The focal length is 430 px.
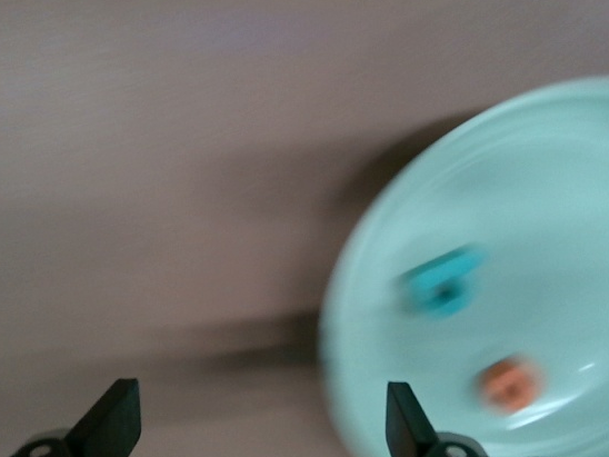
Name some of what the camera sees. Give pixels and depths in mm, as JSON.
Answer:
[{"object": "orange letter", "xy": [509, 381], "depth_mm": 205}, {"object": "round green plate", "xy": [591, 167], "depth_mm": 186}, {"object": "teal letter", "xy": [441, 281], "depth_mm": 190}]

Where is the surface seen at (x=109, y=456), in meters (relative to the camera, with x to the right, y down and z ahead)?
(-0.057, 0.067, 0.123)

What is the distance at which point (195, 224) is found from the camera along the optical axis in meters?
0.188

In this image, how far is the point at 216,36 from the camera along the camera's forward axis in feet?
0.562

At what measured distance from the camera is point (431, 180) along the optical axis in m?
0.176

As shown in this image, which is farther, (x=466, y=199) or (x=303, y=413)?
(x=303, y=413)

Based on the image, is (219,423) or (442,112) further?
(219,423)

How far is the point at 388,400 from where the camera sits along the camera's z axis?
0.142m

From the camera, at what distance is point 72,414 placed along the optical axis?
20.4 centimetres

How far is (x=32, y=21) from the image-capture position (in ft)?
0.544

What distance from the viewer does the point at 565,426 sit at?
214 mm

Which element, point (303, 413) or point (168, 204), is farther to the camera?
point (303, 413)

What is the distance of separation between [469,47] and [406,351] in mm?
135

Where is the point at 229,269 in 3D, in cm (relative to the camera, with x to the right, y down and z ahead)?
(-3.4, 1.9, 19.3)

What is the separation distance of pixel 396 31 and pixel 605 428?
21.4 cm

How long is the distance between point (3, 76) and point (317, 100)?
127 mm

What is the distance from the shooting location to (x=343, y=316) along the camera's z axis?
0.571ft

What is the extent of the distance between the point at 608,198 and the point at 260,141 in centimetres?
15.4
